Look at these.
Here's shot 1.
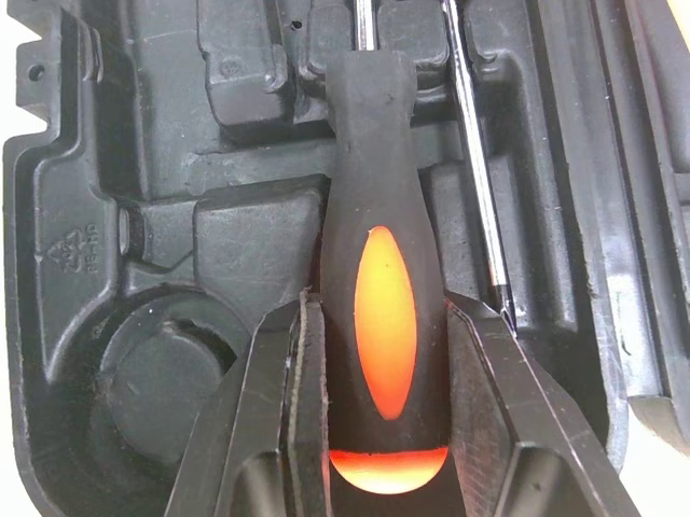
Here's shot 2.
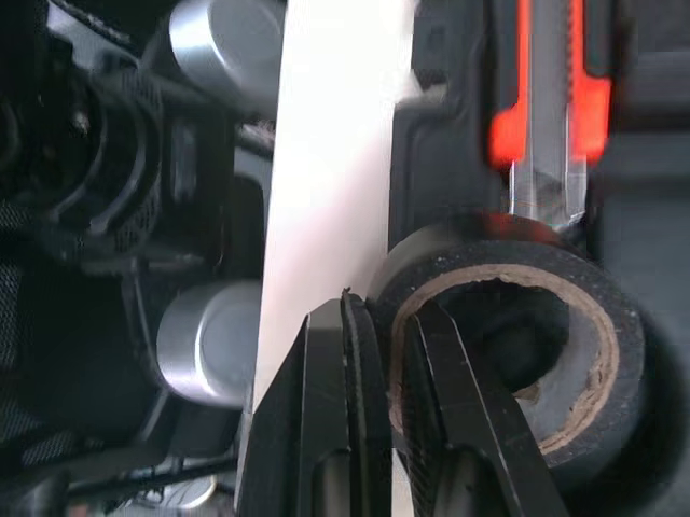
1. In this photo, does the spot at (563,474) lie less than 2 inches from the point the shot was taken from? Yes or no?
No.
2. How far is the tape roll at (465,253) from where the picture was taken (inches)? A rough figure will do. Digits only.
3
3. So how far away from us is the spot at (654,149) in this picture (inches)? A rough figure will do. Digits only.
4
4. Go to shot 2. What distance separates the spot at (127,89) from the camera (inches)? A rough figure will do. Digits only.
8
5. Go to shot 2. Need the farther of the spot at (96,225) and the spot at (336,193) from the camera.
spot at (96,225)
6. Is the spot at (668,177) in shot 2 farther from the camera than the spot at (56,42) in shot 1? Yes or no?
No.
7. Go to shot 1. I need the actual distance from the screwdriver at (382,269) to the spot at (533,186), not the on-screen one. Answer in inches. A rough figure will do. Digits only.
2
